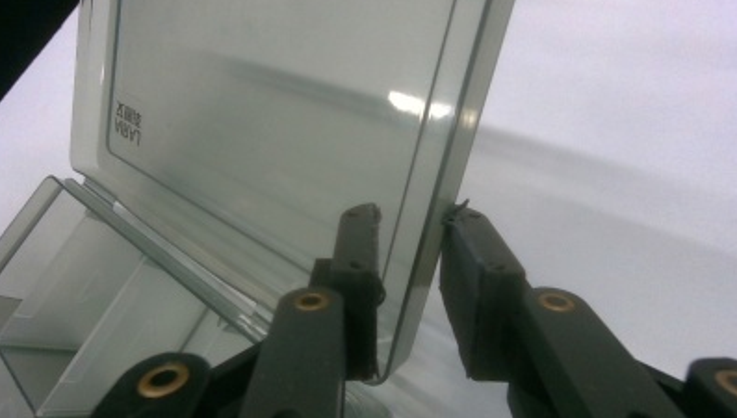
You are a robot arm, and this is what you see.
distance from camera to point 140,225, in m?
About 0.165 metres
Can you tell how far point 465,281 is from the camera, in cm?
About 8.1 centimetres
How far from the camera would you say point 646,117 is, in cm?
About 14.2 centimetres
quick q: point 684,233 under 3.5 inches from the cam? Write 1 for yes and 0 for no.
0
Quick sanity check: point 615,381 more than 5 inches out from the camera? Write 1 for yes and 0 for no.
0
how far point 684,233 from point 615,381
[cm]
About 10.0 centimetres
